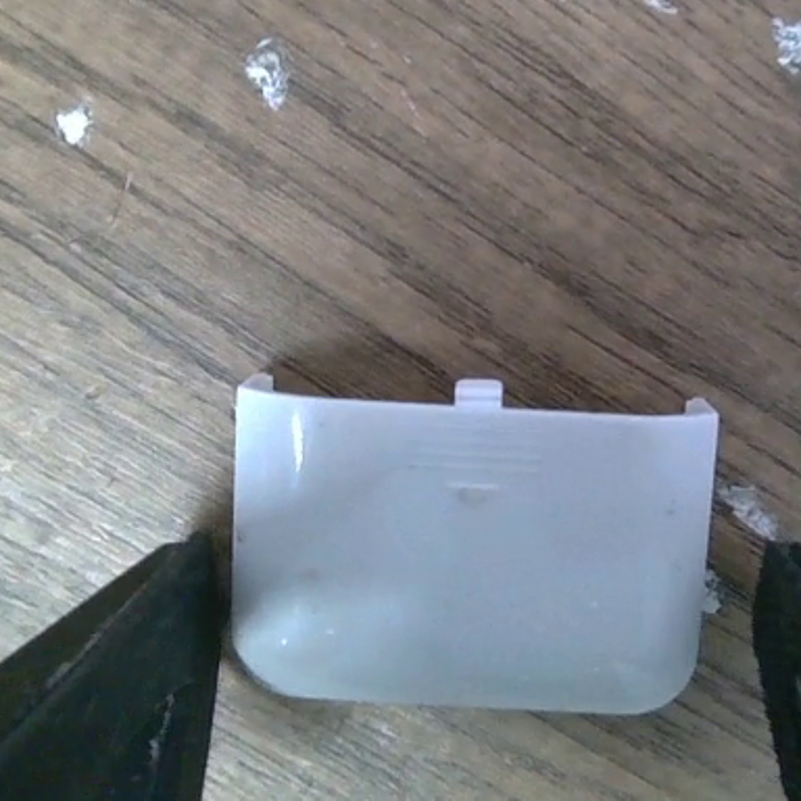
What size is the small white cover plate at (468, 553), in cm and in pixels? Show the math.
Actual span: about 5.3 cm
Opposite edges: (232, 533), (707, 554)
Apparent span = sqrt((707 - 232)^2 + (554 - 533)^2) = 475 px
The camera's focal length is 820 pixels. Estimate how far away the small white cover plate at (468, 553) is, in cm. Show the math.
Distance = focal length * actual span / apparent span = 820 * 5.3 / 475 = 9.1 cm
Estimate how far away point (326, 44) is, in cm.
9.4
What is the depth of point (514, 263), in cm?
9.7
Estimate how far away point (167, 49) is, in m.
0.094
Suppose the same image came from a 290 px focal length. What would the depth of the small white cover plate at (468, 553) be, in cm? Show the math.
Distance = focal length * actual span / apparent span = 290 * 5.3 / 475 = 3.2 cm
